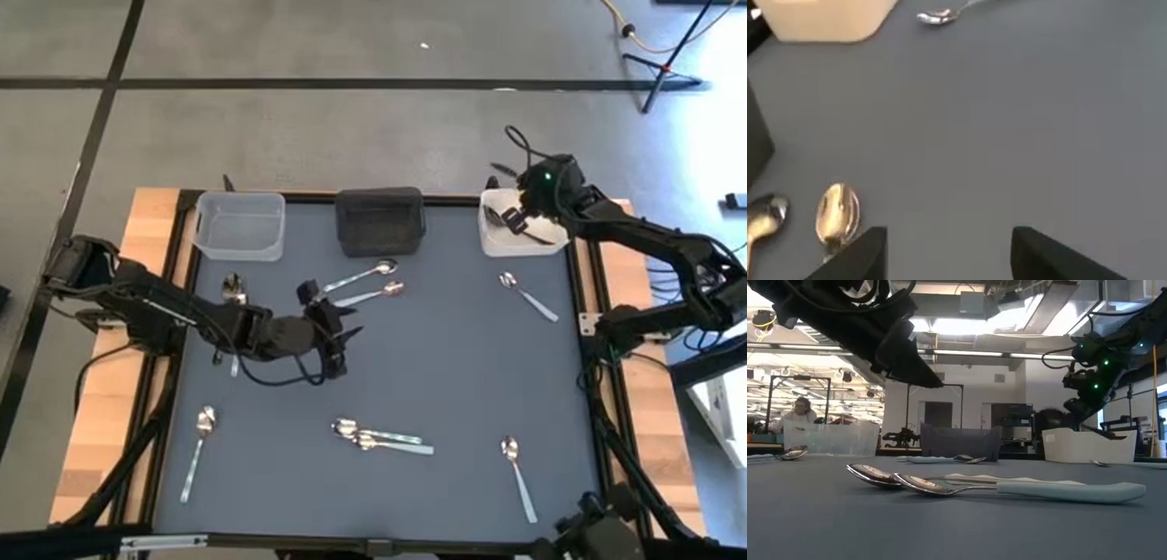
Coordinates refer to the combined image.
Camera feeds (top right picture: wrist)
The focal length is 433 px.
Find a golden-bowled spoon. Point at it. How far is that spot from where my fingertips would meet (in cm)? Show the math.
Where the fingertips would meet: pixel (948, 244), depth ≈ 11.0 cm
Golden-bowled spoon: pixel (837, 212), depth ≈ 26.9 cm
Ahead = object depth − fingertip depth = 26.9 − 11.0 = 15.9 cm
Right of the fingertips ≈ -5.4 cm
Down from the fingertips ≈ 0.8 cm
Distance = √(ahead² + right² + down²) = √(15.9² + (-5.4)² + 0.8²) = 16.8 cm
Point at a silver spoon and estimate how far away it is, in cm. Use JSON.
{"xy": [761, 218], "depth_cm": 28.6}
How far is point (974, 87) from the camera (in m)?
0.35
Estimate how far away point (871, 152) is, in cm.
32.0
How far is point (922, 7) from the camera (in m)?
0.46
